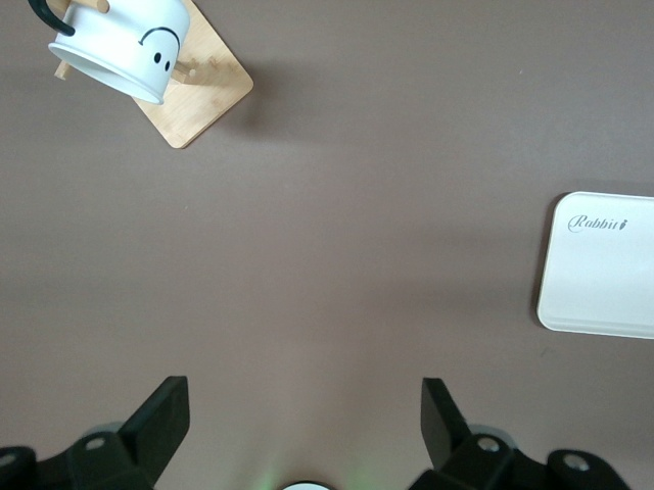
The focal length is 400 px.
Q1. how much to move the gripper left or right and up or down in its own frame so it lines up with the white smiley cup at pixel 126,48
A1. 158 millimeters to the left, 213 millimeters up

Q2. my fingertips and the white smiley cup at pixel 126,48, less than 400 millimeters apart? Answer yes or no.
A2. yes

